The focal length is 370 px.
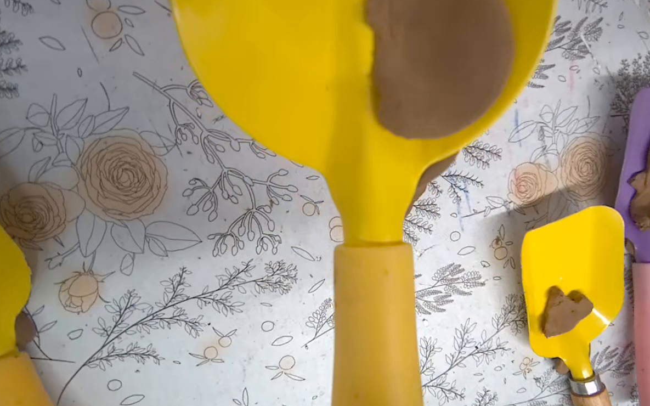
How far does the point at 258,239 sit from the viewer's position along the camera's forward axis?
20.3 cm

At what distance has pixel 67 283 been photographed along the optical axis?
197mm

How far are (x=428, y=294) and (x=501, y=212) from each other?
0.213ft

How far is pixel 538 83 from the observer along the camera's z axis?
0.212m

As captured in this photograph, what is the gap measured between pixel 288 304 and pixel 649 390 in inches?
9.21

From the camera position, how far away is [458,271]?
0.699 ft

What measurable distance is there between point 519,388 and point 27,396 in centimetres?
26.5

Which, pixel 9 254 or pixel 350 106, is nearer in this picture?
pixel 350 106

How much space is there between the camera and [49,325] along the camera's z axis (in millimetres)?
198

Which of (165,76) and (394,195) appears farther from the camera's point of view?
(165,76)

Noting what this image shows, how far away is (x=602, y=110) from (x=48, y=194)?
30.8cm

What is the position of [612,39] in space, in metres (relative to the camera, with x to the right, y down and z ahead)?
(0.179, -0.095, 0.215)

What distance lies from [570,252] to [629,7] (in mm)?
148

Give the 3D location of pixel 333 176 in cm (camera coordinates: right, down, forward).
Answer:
(0.2, -0.5, 8.3)

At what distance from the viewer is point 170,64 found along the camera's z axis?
196 mm

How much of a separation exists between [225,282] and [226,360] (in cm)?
4.1

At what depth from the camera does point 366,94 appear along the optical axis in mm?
80

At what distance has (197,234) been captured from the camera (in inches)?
7.90

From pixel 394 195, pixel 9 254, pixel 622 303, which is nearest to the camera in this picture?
pixel 394 195

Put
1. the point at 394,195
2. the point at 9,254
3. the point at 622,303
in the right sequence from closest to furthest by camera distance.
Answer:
the point at 394,195, the point at 9,254, the point at 622,303

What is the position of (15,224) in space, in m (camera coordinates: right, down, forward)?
(-0.142, 0.011, 0.195)

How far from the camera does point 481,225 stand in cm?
21.3

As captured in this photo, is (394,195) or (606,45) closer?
(394,195)
